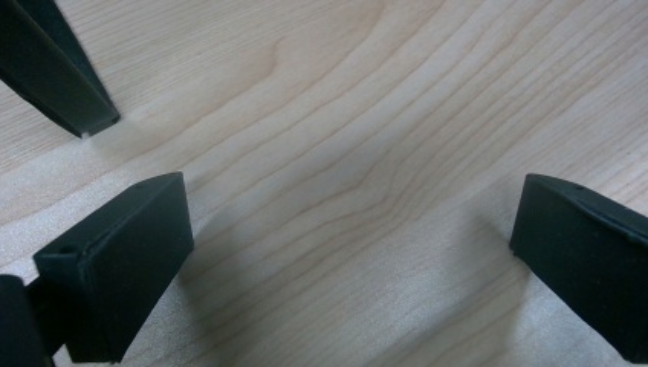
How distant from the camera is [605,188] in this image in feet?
0.437

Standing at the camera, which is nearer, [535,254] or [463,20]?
[535,254]

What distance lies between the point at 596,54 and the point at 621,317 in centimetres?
15.2

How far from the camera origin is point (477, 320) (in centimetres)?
11.3

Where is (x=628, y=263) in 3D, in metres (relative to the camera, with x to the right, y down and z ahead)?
(0.059, 0.015, 0.064)

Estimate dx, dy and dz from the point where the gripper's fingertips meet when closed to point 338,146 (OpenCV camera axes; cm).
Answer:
(-0.4, -2.3, 2.5)

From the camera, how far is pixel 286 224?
0.410 ft

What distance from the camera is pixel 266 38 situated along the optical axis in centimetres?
16.1

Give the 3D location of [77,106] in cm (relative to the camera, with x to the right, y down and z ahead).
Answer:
(-9.1, -2.9, 12.2)

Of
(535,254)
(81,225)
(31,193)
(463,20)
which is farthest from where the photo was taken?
(463,20)

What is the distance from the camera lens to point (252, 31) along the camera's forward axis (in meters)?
0.163

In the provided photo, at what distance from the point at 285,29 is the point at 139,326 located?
0.470 ft

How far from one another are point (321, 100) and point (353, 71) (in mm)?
23

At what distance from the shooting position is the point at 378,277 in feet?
0.387

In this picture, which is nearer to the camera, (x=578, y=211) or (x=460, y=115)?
(x=578, y=211)

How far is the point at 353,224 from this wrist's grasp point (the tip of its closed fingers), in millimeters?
14

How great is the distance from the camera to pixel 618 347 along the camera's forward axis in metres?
0.067

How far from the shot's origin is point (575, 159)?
0.453 feet

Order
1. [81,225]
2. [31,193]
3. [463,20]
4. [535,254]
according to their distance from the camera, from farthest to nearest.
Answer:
[463,20] > [31,193] > [535,254] > [81,225]

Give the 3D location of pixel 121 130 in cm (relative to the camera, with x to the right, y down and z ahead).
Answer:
(-8.5, -2.2, 13.9)

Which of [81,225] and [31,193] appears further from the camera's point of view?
[31,193]

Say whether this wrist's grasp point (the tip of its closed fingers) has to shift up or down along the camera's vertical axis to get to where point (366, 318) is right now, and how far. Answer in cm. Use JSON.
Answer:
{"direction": "down", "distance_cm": 3.8}

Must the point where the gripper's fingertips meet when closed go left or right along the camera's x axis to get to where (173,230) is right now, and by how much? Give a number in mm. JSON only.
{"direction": "left", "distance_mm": 48}

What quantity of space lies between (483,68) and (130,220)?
0.159 meters

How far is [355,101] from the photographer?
14.7 cm

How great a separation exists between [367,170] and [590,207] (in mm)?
75
